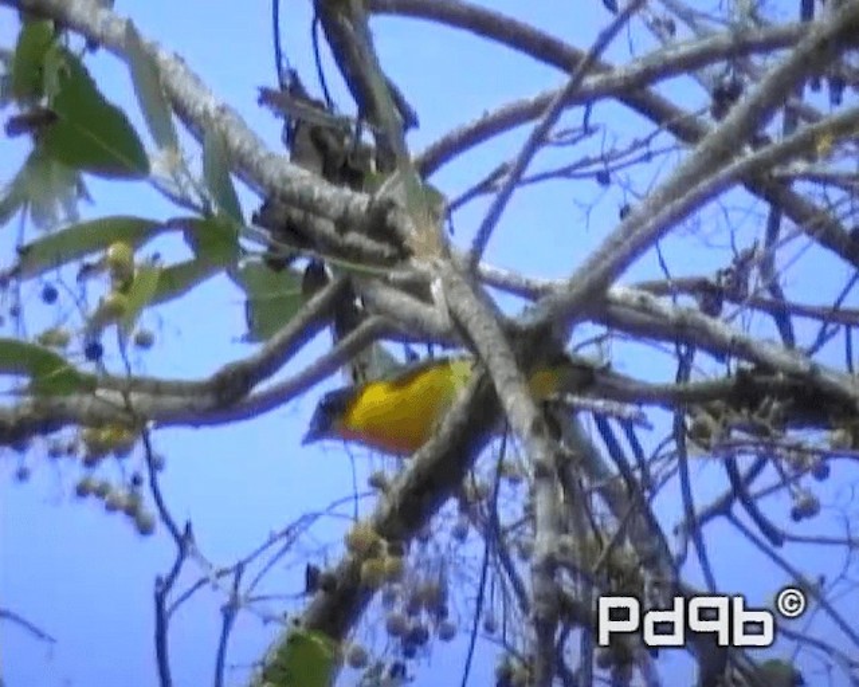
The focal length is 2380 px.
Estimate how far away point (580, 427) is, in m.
1.016
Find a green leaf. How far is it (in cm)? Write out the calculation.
Position in the image: (83, 242)
Opposite edges: (18, 263), (163, 223)
Apparent size = sqrt((163 - 18)**2 + (263 - 223)**2) = 150 px
Actual size ~ 5.8 cm
Depth = focal length * actual size / apparent size = 2380 * 5.8 / 150 = 92.0 cm
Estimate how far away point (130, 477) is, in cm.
107.3
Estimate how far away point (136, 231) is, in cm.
91.0
